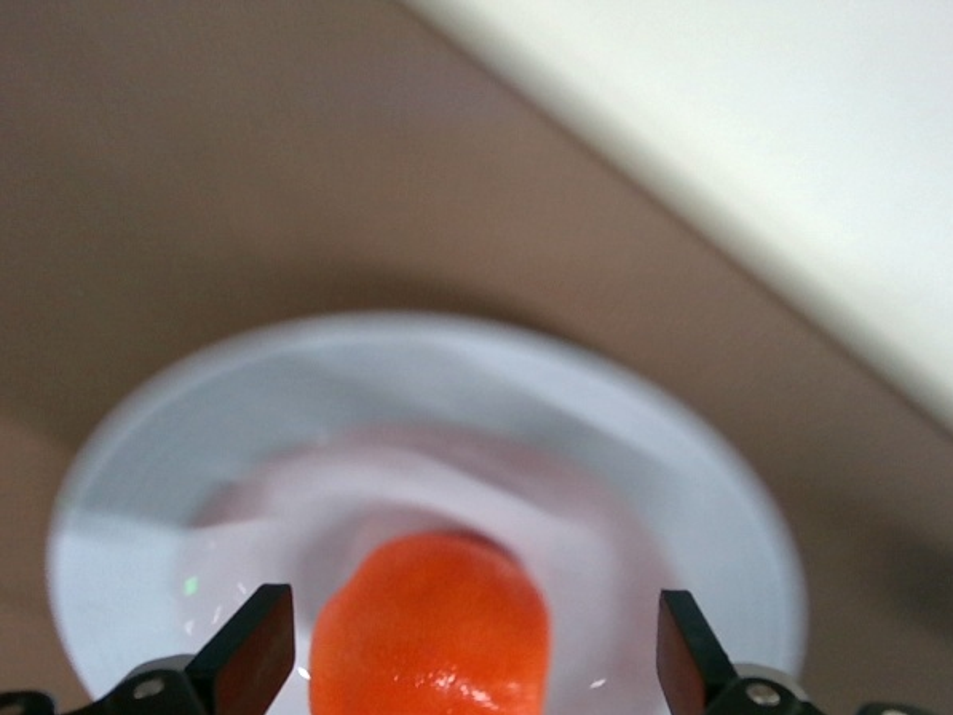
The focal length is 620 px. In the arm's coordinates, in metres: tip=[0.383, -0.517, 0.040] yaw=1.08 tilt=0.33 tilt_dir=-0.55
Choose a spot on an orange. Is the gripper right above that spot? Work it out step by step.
Orange: pixel (428, 648)
Where the gripper would land: (476, 623)
Error right in the picture: about -0.012 m
Error up in the picture: about 0.001 m
Picture right, in the arm's axes = (cos(yaw), sin(yaw)) = (cos(1.08), sin(1.08)) = (0.471, 0.882)
Picture up, in the arm's axes = (-sin(yaw), cos(yaw)) = (-0.882, 0.471)
Move = error right * picture right + error up * picture up = -0.012 * (0.471, 0.882) + 0.001 * (-0.882, 0.471) = (-0.007, -0.010) m
New position = tip + move = (0.383, -0.517) + (-0.007, -0.010) = (0.376, -0.527) m
Distance to move = sqrt((-0.007)^2 + (-0.010)^2) = 0.012 m
Lined up (within 0.02 m)? 0.012 < 0.02, so yes
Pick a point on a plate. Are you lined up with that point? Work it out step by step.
Plate: pixel (144, 479)
Where the gripper would land: (476, 623)
Error right in the picture: about -0.103 m
Error up in the picture: about 0.025 m
Picture right, in the arm's axes = (cos(yaw), sin(yaw)) = (cos(1.08), sin(1.08)) = (0.471, 0.882)
Picture up, in the arm's axes = (-sin(yaw), cos(yaw)) = (-0.882, 0.471)
Move = error right * picture right + error up * picture up = -0.103 * (0.471, 0.882) + 0.025 * (-0.882, 0.471) = (-0.071, -0.079) m
New position = tip + move = (0.383, -0.517) + (-0.071, -0.079) = (0.312, -0.596) m
Distance to move = sqrt((-0.071)^2 + (-0.079)^2) = 0.106 m
Lined up (within 0.02 m)? 0.106 >= 0.02, so no
